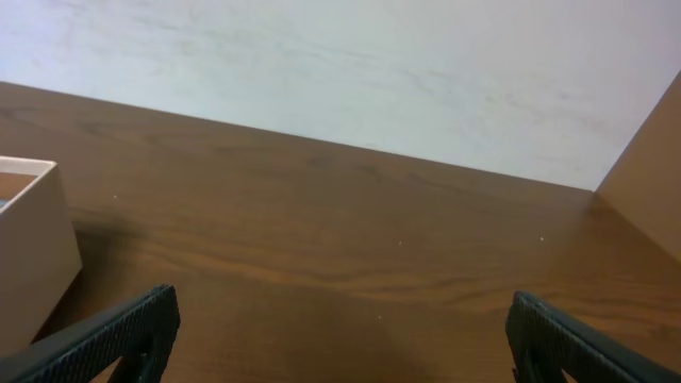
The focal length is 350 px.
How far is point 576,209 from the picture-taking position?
0.589m

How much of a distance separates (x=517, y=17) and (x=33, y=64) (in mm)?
766

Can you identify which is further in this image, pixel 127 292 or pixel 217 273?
pixel 217 273

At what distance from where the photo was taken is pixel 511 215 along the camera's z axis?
1.717ft

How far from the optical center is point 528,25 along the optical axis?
1.718 feet

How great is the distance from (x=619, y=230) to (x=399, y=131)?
0.393 m

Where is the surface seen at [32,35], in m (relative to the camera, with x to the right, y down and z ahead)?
(-0.472, -0.239, 0.530)

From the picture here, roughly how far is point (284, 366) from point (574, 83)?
61.5 cm

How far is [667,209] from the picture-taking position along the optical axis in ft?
1.766

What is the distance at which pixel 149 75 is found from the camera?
560 millimetres

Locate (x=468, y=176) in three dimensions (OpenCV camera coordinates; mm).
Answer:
(234, -25, 615)

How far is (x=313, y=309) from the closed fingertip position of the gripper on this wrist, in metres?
0.222

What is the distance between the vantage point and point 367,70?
558 mm

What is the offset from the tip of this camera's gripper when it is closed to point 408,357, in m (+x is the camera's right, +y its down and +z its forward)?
(0.058, 0.102, 0.186)

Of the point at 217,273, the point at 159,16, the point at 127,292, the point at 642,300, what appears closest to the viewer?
the point at 127,292

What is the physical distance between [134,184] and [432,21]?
47.2cm

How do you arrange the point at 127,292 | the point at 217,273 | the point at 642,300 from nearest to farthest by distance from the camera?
the point at 127,292 → the point at 217,273 → the point at 642,300

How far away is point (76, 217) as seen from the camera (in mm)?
341

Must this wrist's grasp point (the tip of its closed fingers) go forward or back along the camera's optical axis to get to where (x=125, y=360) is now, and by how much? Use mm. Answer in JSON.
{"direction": "back", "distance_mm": 19}

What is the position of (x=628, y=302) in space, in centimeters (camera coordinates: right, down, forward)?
(33.9, 13.1, 39.9)

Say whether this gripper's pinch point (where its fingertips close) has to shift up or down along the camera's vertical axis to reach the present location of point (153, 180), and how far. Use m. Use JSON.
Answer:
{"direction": "up", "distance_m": 0.047}

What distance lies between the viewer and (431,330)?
1.013ft

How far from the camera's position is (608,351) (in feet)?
0.211

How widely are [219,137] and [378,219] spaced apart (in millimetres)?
288

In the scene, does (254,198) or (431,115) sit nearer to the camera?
(254,198)

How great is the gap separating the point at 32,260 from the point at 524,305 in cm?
28.1
